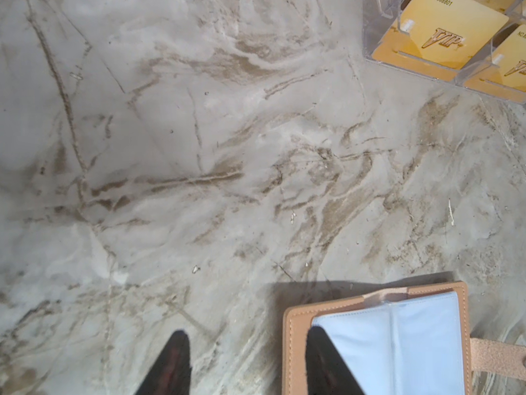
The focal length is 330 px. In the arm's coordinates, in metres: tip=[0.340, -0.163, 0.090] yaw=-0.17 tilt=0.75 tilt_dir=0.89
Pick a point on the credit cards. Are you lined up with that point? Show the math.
Credit cards: at (444, 27)
Going straight down, the gripper lands at: (176, 298)
Error right in the picture ≈ 0.172 m
Error up in the picture ≈ 0.160 m
Picture right, in the arm's axes = (cos(yaw), sin(yaw)) = (cos(-0.17), sin(-0.17)) = (0.986, -0.169)
Picture up, in the arm's axes = (-sin(yaw), cos(yaw)) = (0.169, 0.986)
Move = error right · picture right + error up · picture up = 0.172 · (0.986, -0.169) + 0.160 · (0.169, 0.986) = (0.197, 0.129) m
Target = tip + move = (0.340, -0.163) + (0.197, 0.129) = (0.537, -0.034) m
Distance to move = √(0.197² + 0.129²) = 0.235 m
Lined up (within 0.02 m)? 0.235 ≥ 0.02, so no
